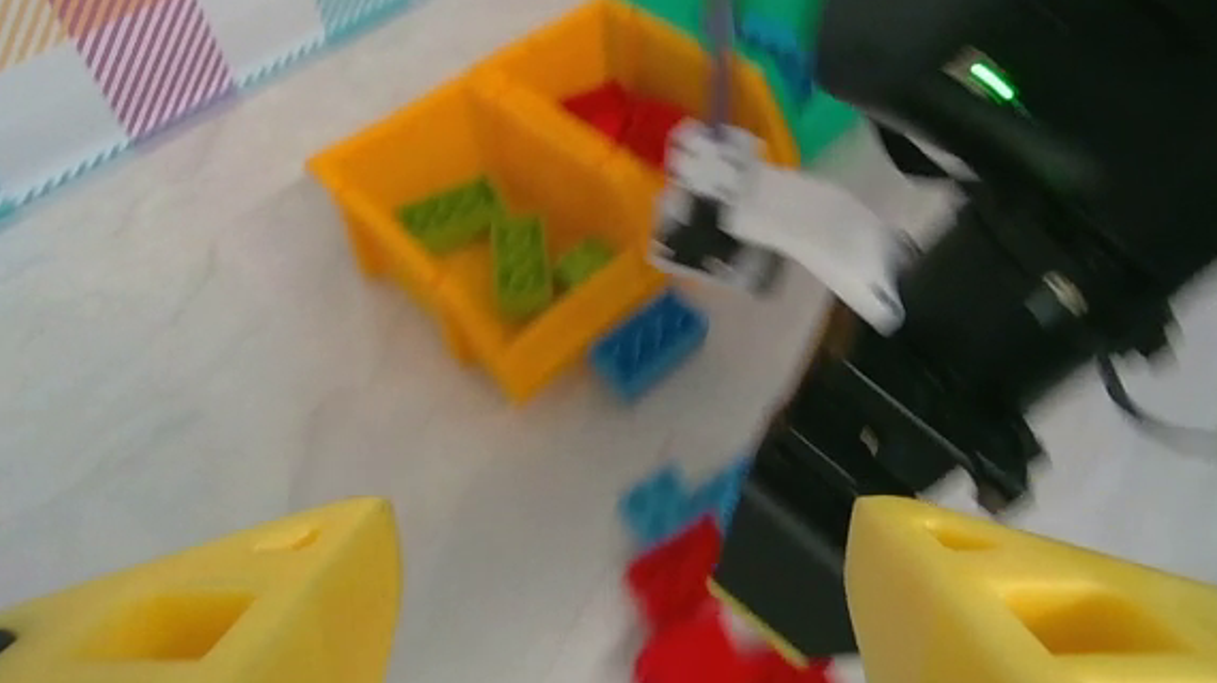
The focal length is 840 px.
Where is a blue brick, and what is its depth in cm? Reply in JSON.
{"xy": [656, 340], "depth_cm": 45.4}
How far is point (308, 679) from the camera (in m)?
0.067
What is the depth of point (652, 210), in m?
0.469
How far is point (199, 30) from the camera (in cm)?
62.3
